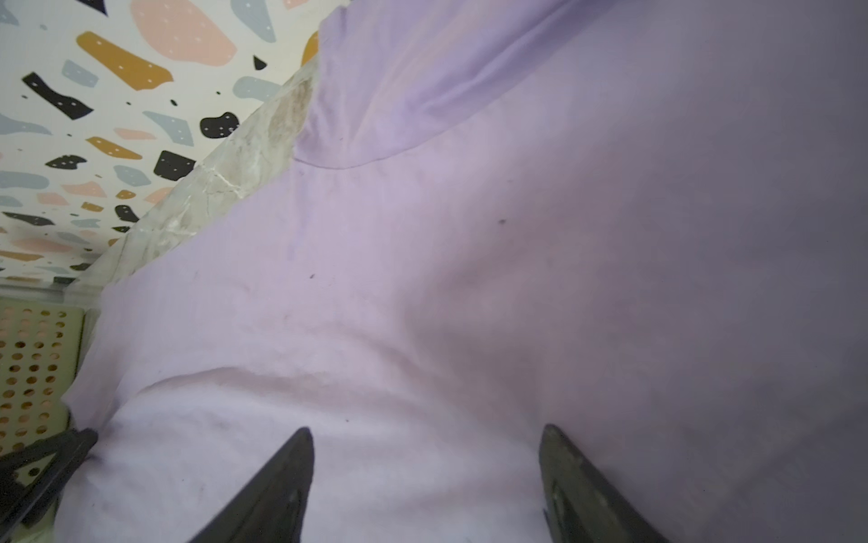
Camera frame vertical offset sign from the gripper's centerline for the lilac cloth at (x=586, y=255): up
the lilac cloth at (x=586, y=255) lateral offset from jaws: right by 2.1 in
fingertip approach distance the lilac cloth at (x=586, y=255): 1.2 in
